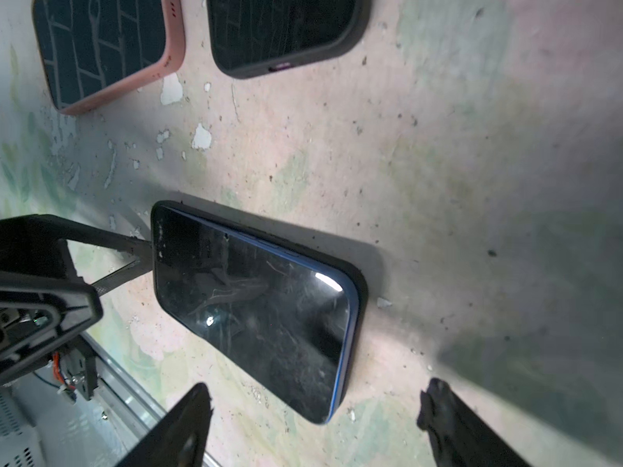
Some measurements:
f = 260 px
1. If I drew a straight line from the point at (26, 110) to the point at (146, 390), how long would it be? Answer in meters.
~0.283 m
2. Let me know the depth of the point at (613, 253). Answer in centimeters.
Close to 7.7 cm.
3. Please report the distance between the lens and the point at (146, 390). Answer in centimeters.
Close to 24.6 cm.
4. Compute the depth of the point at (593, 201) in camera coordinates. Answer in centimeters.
It's roughly 7.8 cm from the lens.
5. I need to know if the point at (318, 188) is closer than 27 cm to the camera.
Yes.
